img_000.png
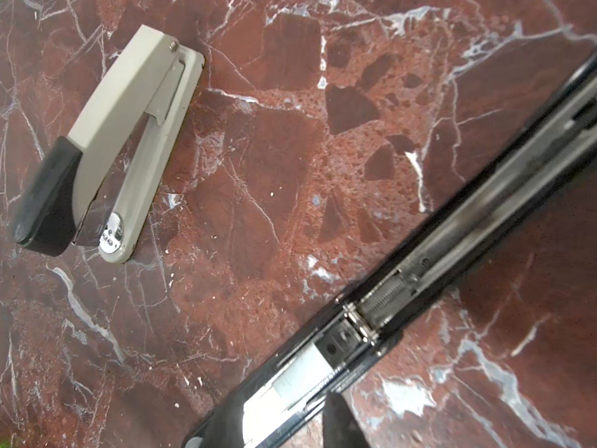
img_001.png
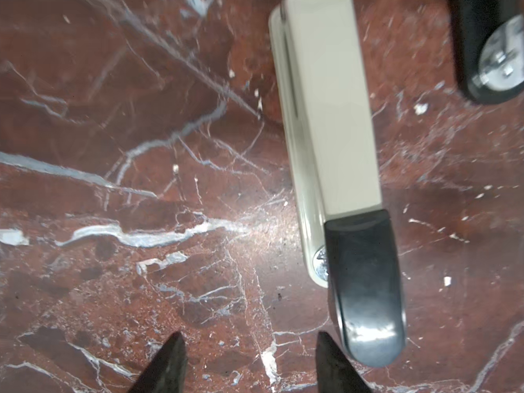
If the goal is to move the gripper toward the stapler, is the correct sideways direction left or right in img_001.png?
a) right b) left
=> a
